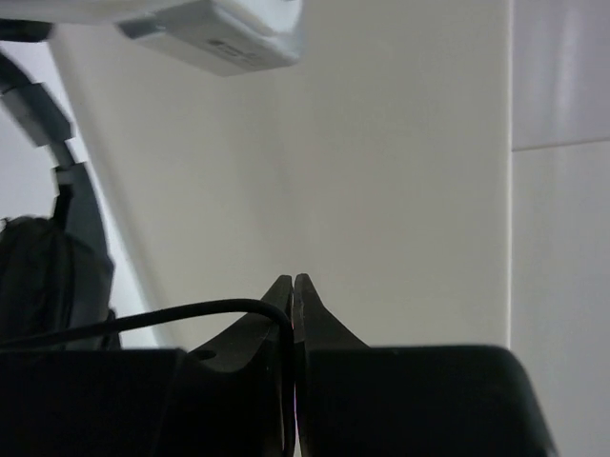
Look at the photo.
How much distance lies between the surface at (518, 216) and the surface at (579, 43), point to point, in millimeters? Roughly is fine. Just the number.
186
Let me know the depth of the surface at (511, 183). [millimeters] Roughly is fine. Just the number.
432
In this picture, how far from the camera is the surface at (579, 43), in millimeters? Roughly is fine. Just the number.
366
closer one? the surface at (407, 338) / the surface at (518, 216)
surface at (518, 216)
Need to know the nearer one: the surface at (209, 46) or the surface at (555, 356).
surface at (209, 46)
